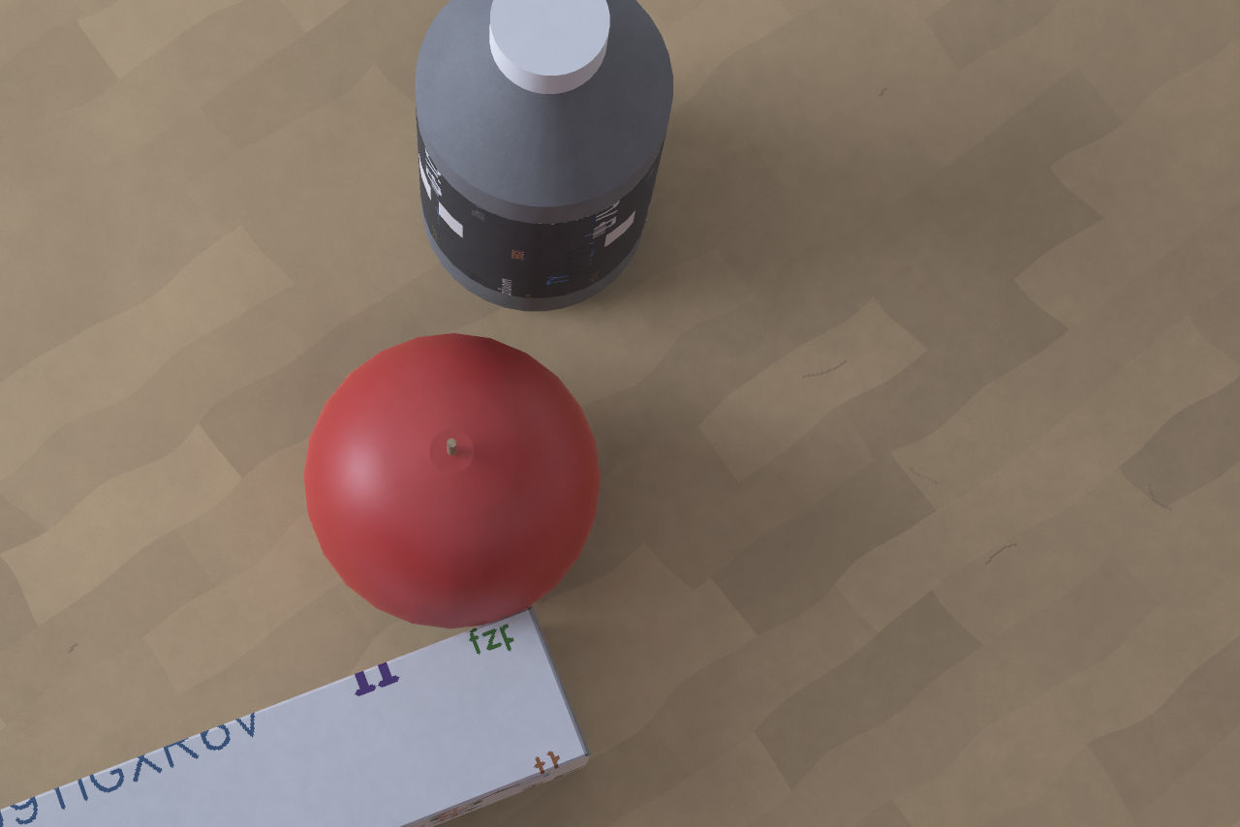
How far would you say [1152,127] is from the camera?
31.27 inches

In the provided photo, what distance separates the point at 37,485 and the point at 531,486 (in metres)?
0.161

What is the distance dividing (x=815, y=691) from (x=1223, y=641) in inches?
4.89

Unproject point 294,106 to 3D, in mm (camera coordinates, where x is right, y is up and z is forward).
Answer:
(-100, 95, 779)

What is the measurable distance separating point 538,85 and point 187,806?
0.220 metres

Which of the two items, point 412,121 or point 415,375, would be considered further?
point 412,121

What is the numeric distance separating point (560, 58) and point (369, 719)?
195 mm

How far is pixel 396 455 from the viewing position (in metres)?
0.679

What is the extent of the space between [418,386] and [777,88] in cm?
17.4

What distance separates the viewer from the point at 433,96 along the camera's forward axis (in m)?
0.667

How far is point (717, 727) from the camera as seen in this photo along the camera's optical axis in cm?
74.3

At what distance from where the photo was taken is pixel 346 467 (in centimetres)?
68.5

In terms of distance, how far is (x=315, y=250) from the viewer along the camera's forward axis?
2.523ft

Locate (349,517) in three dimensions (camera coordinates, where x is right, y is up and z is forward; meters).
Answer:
(-0.073, -0.028, 0.685)

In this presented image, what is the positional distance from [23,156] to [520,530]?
209 millimetres

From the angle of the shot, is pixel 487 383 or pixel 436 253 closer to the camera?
pixel 487 383

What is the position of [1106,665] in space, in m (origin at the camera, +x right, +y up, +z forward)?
(0.145, -0.075, 0.754)

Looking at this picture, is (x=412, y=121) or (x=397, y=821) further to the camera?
(x=412, y=121)

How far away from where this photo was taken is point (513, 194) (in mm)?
666

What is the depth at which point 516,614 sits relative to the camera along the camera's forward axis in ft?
2.327

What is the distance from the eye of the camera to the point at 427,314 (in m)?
0.766
